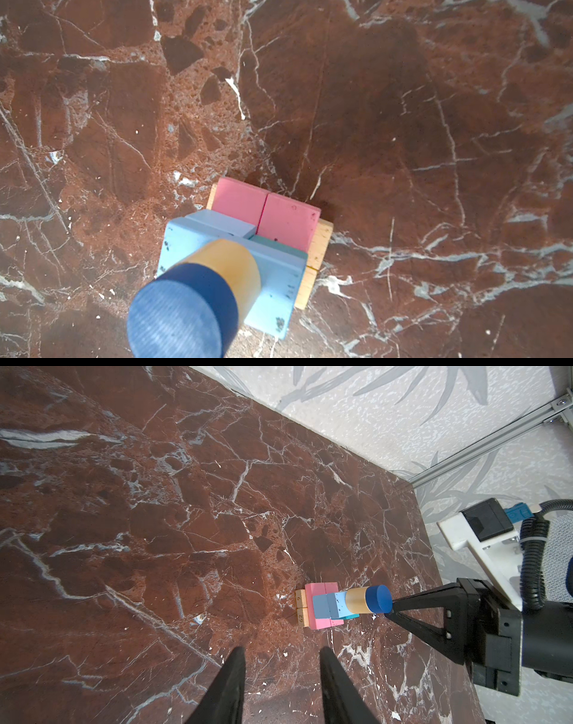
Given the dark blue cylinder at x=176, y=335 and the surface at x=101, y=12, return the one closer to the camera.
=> The dark blue cylinder at x=176, y=335.
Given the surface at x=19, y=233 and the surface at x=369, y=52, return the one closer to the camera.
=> The surface at x=369, y=52.
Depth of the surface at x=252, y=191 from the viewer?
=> ~16.8 cm.
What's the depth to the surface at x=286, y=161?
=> ~19.4 cm.
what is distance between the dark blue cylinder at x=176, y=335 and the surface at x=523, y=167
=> ~18.2 cm.
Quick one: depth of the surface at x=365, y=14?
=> ~18.6 cm.
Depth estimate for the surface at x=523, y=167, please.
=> ~17.9 cm.
